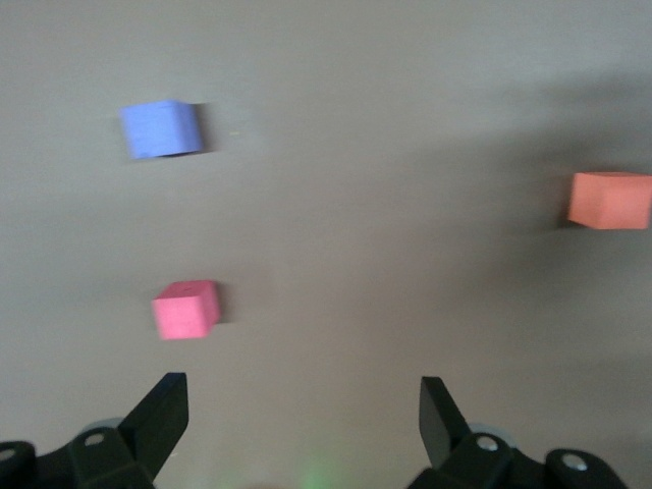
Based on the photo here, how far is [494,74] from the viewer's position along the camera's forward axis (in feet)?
1.573

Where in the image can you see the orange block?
[610,200]

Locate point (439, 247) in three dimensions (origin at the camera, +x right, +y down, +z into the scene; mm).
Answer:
(151, -3, 541)

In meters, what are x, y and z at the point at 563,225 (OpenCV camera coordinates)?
(0.317, -0.031, 0.529)

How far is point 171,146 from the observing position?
455mm

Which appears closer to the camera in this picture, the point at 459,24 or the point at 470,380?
the point at 459,24

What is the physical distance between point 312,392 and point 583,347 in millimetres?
410

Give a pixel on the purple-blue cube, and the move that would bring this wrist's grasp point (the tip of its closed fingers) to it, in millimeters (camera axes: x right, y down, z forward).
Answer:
(159, 128), offset (-184, -200, 286)

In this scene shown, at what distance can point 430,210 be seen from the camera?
0.528 m

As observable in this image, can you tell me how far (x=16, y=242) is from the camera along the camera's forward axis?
554mm

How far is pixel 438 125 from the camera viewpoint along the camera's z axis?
1.633 ft

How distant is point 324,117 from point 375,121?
0.212 ft

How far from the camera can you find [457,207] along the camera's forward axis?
526 mm

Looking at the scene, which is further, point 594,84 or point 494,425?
point 494,425

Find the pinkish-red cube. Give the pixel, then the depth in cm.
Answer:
[185,309], 51.0 cm

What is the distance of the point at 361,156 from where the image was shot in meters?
0.510

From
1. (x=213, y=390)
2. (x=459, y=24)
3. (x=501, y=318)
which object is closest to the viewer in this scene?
(x=459, y=24)

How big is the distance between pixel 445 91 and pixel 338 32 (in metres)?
0.149

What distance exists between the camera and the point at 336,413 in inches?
24.37

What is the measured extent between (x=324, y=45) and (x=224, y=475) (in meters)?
0.675
